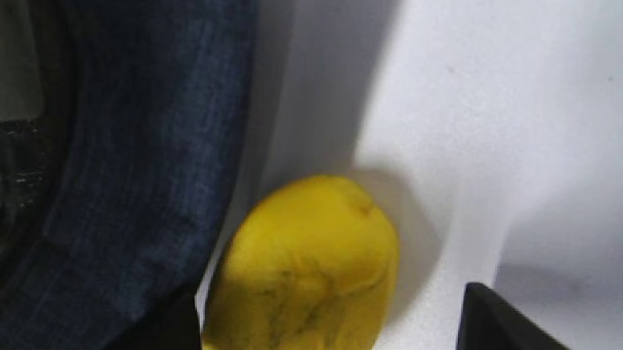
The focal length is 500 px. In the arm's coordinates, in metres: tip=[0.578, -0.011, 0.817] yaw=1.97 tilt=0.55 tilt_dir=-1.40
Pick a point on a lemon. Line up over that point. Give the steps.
Lemon: at (301, 291)
Spot straight below the gripper: (325, 319)
Offset right in the picture ~ -0.005 m
Offset up in the picture ~ 0.006 m
Picture right, in the arm's axes = (cos(yaw), sin(yaw)) = (cos(1.97), sin(1.97)) = (-0.389, 0.921)
Picture up, in the arm's axes = (-sin(yaw), cos(yaw)) = (-0.921, -0.389)
Move = offset right * picture right + offset up * picture up = -0.005 * (-0.389, 0.921) + 0.006 * (-0.921, -0.389) = (-0.004, -0.007) m
Target = tip + move = (0.578, -0.011) + (-0.004, -0.007) = (0.574, -0.018) m
Length of the move = sqrt((-0.004)**2 + (-0.007)**2) = 0.008 m
Lined up to begin with (within 0.02 m)? 0.008 < 0.02, so yes
